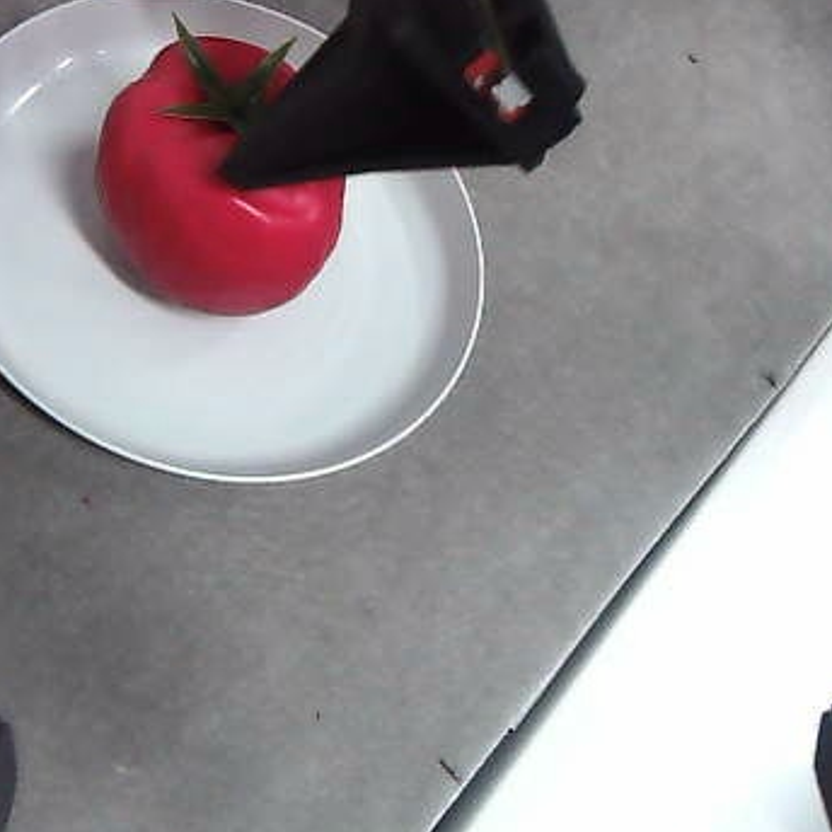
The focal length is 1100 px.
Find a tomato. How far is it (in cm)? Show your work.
Pixel: (211, 245)
Edges: (145, 71), (284, 301)
Size in pixels = √((284 - 145)² + (301 - 71)²) = 269 px
Real size ≈ 7.9 cm
Distance from the camera = focal length × real size / size in pixels = 1100 × 7.9 / 269 = 32.3 cm
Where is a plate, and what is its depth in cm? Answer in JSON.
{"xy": [296, 390], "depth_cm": 37.3}
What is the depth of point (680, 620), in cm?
40.0
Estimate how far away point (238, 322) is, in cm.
37.3
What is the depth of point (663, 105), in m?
0.49
